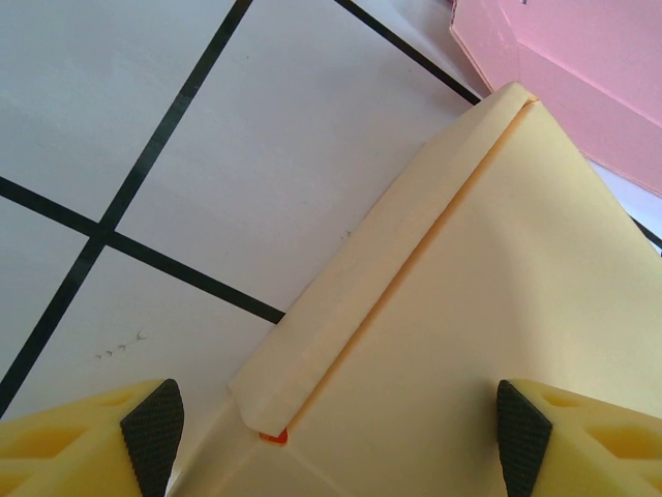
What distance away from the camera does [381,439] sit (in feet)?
0.274

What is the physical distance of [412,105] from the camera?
13.8 centimetres

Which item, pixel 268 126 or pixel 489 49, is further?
pixel 489 49

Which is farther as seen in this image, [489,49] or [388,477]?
[489,49]

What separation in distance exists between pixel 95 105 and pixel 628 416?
13.4cm

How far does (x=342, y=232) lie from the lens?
125 millimetres

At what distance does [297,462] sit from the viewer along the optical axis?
0.077 meters

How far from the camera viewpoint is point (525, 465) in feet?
0.255

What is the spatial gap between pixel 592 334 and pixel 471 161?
55 millimetres

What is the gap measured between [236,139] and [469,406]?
9.1 centimetres

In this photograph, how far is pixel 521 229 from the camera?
0.097m

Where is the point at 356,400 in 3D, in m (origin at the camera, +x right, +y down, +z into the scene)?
(0.006, 0.030, 0.083)

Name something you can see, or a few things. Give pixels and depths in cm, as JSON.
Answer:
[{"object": "paper box", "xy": [486, 312], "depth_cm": 9.3}]

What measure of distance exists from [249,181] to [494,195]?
65 millimetres

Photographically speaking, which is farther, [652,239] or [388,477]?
[652,239]

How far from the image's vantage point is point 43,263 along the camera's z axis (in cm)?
9.7

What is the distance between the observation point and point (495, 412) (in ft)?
0.303

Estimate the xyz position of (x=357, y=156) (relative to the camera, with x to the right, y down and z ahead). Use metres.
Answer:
(0.009, -0.030, 0.129)
